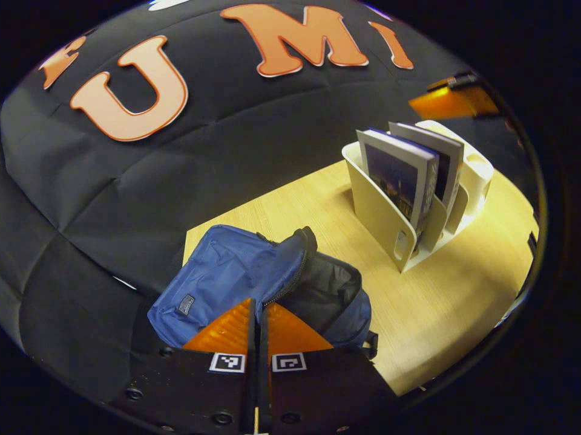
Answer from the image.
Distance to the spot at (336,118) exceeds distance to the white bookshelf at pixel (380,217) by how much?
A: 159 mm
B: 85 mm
A
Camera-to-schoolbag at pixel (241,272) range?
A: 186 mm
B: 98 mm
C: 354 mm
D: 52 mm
C
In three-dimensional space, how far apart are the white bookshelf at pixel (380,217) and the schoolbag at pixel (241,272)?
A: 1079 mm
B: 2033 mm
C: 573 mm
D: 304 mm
D
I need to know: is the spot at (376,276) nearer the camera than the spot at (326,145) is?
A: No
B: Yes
B
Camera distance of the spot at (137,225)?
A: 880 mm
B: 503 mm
B
